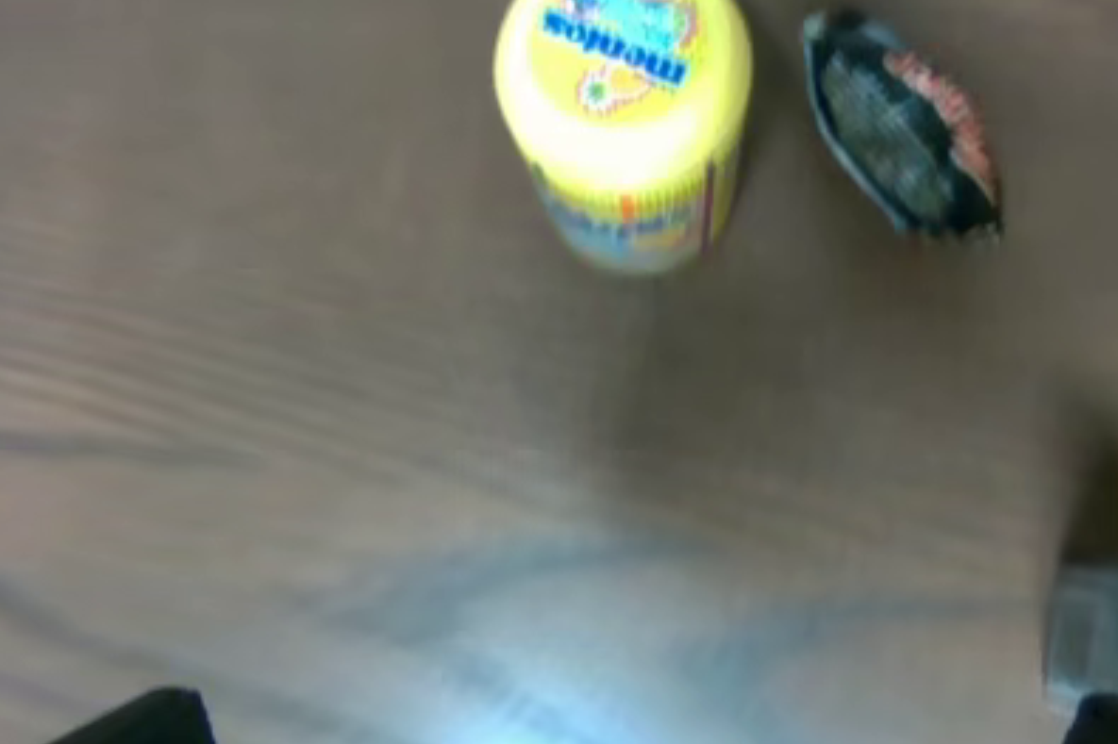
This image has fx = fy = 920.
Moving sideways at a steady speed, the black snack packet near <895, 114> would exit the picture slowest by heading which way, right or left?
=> Left.
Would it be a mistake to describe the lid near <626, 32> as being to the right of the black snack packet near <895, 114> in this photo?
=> Yes.
